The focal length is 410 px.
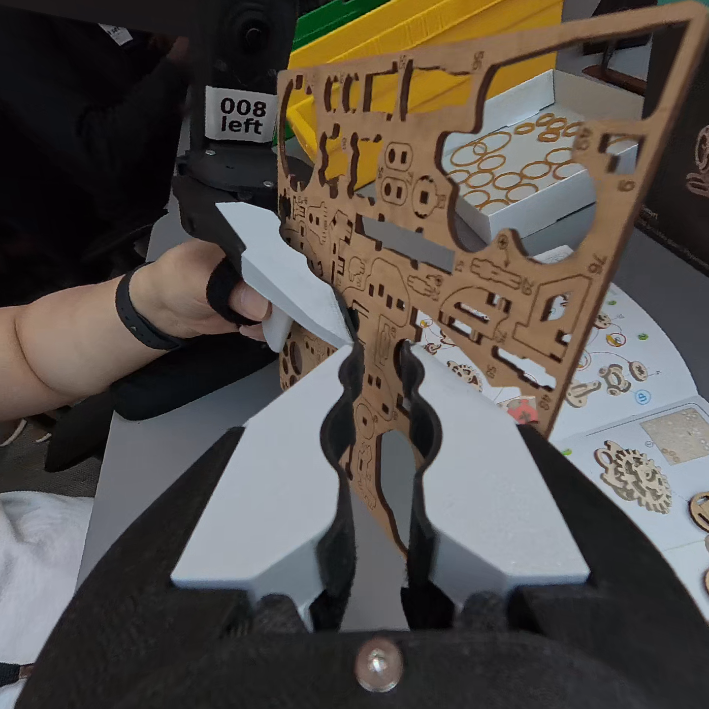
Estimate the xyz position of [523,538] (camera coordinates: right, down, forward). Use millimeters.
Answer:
(29, 31, 65)

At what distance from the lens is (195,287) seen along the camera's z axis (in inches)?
9.93

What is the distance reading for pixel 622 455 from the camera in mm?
195

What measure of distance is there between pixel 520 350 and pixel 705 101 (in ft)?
0.71

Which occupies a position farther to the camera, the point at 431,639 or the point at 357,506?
the point at 357,506

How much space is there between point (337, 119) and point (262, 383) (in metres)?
0.23

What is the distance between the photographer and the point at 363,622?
7.71 inches

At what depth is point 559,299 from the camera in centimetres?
10.4

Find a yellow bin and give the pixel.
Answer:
[474, 13]

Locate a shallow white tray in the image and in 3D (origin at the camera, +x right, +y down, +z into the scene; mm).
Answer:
[521, 203], at (131, -113, 310)

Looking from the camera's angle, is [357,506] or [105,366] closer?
[357,506]

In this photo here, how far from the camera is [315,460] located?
0.279ft

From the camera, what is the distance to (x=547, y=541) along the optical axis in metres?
0.06

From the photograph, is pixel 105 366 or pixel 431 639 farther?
pixel 105 366

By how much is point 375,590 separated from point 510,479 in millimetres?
162

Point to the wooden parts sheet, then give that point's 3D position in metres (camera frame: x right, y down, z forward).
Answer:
[479, 230], at (0.108, -0.102, 0.343)

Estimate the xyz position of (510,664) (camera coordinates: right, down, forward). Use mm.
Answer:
(19, 38, 46)

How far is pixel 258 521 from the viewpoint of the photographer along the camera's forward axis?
0.07 m

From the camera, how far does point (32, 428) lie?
5.616ft

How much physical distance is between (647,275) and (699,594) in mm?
197
